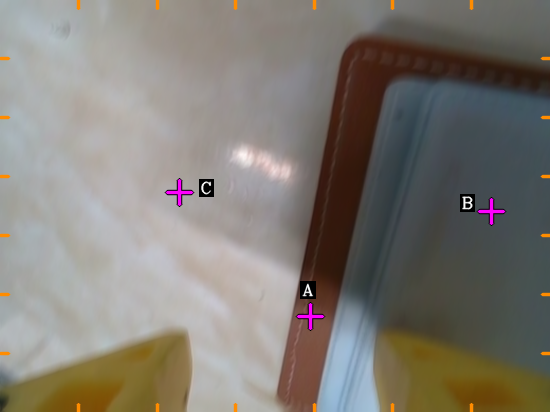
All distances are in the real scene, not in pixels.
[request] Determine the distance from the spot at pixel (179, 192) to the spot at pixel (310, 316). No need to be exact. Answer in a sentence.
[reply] The vector from the spot at pixel (179, 192) to the spot at pixel (310, 316) has a length of 50 mm.
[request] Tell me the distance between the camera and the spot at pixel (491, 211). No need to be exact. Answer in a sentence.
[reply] In camera coordinates, the spot at pixel (491, 211) has a depth of 80 mm.
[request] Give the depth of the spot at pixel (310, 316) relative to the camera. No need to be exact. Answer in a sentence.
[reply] The range from the camera to the spot at pixel (310, 316) is 111 mm.
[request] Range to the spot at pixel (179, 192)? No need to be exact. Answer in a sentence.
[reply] The spot at pixel (179, 192) sits 119 mm from the camera.
